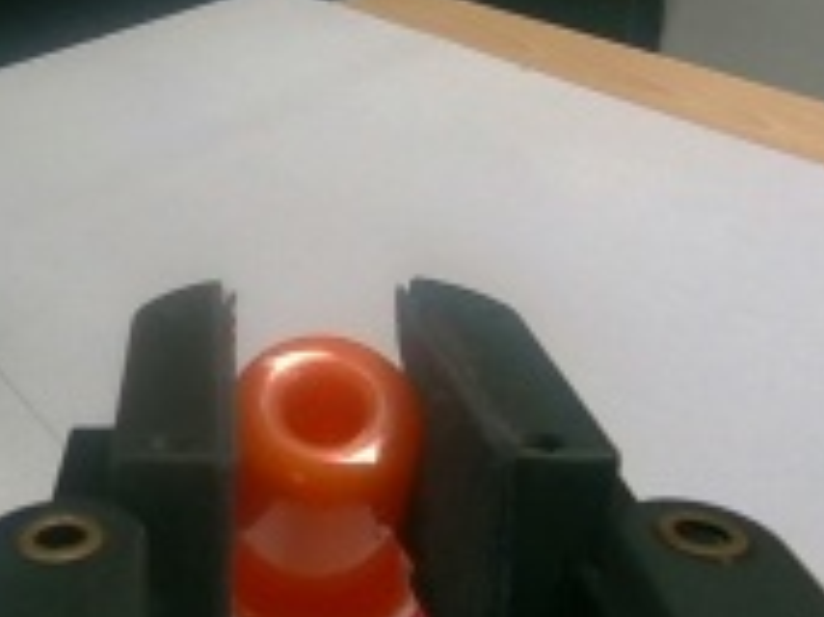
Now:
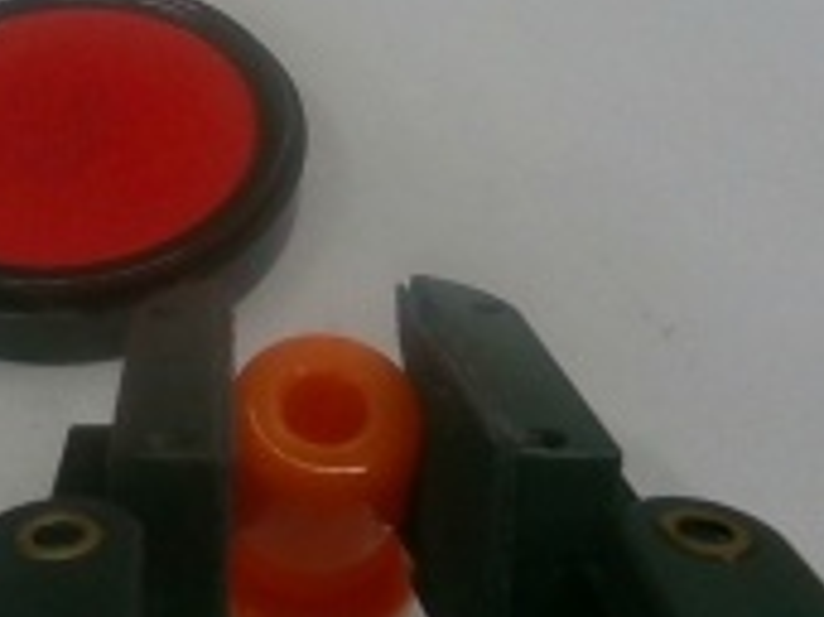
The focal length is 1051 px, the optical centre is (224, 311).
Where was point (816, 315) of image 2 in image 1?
out of view
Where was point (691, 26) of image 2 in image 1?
out of view
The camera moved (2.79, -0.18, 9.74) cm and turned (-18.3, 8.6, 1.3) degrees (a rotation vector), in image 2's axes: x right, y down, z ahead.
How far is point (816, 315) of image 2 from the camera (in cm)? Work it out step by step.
Match in image 1: out of view, so can't triangulate
Depth: about 14.5 cm
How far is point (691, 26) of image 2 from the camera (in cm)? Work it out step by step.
Match in image 1: out of view, so can't triangulate
Depth: about 18.4 cm
